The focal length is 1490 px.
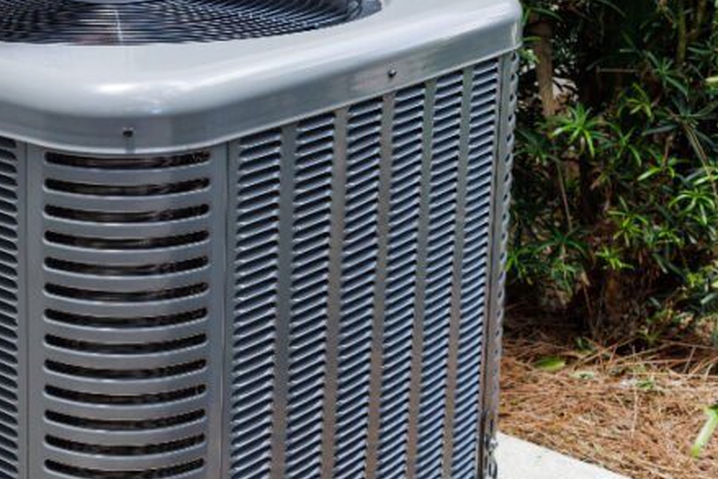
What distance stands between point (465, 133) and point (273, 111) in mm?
498

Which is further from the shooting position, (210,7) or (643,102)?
(643,102)

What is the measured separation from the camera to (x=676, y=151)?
10.9 ft

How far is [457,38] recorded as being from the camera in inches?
81.3

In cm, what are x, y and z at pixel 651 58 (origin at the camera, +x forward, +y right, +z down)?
(320, 62, -38)

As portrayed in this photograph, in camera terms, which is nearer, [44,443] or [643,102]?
[44,443]

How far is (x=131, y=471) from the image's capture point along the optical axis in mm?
1705

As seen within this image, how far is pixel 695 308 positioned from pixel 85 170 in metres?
2.15

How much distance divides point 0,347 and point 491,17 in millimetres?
868

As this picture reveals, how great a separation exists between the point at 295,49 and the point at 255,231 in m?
0.22

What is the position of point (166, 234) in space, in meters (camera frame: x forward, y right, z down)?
(1.63, -0.21, -0.01)

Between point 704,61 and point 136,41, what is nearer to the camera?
point 136,41

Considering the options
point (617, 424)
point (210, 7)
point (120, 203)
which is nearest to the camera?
point (120, 203)

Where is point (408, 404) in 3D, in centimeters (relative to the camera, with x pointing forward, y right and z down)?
(216, 7, 24)

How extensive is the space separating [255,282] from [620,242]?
1.77 m

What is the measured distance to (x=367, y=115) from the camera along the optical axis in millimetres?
1903

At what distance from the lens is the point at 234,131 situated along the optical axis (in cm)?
167

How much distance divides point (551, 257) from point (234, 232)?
179cm

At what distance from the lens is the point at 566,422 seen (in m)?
3.14

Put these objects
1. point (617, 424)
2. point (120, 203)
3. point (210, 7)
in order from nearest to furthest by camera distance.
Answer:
point (120, 203)
point (210, 7)
point (617, 424)

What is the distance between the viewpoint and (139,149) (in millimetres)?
1589

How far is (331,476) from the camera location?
2.00 m

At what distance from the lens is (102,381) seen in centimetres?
166
